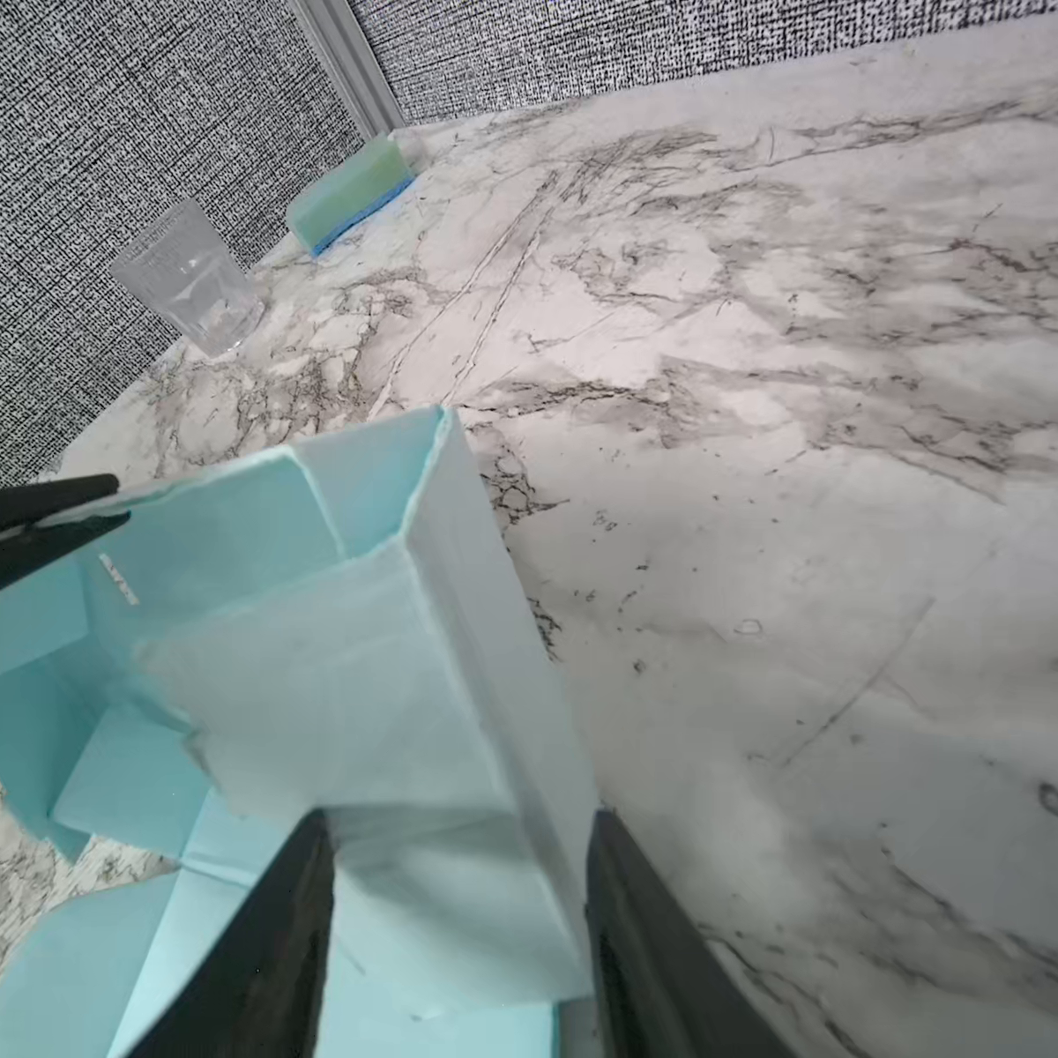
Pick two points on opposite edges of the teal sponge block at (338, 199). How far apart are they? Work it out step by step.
Real span ~ 10.9 cm
Opposite edges: (294, 233), (400, 154)
Span in pixels = sqrt((400 - 294)**2 + (233 - 154)**2) = 132 px
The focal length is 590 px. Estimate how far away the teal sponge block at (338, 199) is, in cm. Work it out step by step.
Distance = focal length * real span / span in pixels = 590 * 10.9 / 132 = 48.7 cm
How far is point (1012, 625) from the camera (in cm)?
13.2
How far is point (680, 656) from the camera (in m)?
0.16
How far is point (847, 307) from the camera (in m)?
0.20
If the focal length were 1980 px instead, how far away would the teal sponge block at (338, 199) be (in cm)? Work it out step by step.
Distance = focal length * real span / span in pixels = 1980 * 10.9 / 132 = 163.5 cm
